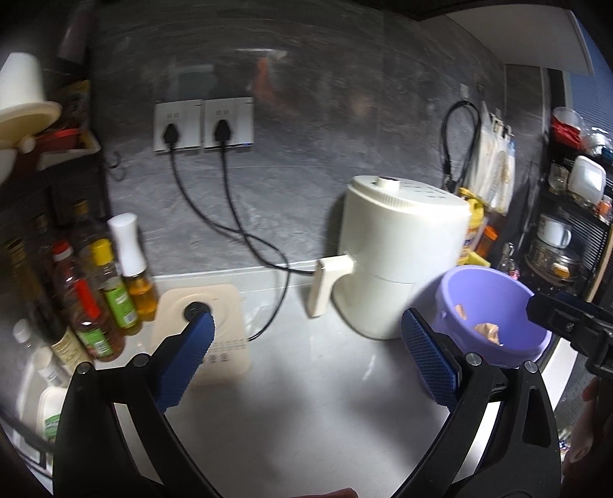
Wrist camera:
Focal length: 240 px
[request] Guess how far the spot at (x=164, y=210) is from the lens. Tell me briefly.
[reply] The depth of the spot at (x=164, y=210) is 0.381 m.
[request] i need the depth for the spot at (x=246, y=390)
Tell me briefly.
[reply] The range from the camera to the spot at (x=246, y=390) is 0.289 m.
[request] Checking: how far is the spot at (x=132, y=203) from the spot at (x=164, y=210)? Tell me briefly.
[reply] The 3D distance between the spot at (x=132, y=203) and the spot at (x=164, y=210) comes to 0.070 m.
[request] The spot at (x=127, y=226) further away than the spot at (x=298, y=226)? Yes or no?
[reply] no
